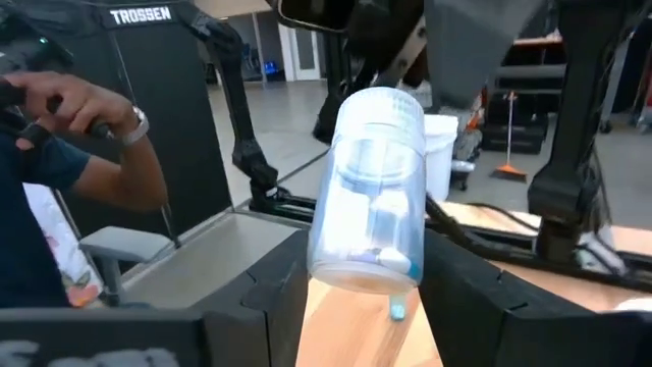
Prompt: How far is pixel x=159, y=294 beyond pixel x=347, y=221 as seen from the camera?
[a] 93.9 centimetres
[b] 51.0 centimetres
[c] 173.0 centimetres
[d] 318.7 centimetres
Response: [c] 173.0 centimetres

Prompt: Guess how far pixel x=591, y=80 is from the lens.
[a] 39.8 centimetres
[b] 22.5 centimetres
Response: [a] 39.8 centimetres

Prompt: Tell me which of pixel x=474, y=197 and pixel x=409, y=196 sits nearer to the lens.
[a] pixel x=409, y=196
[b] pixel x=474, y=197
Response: [a] pixel x=409, y=196

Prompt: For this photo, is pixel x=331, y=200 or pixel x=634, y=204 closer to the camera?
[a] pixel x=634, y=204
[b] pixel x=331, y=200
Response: [b] pixel x=331, y=200

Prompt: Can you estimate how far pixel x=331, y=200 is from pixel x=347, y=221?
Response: 0.9 centimetres

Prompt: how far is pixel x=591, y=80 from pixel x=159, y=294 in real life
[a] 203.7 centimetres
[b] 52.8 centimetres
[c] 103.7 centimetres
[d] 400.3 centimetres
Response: [a] 203.7 centimetres

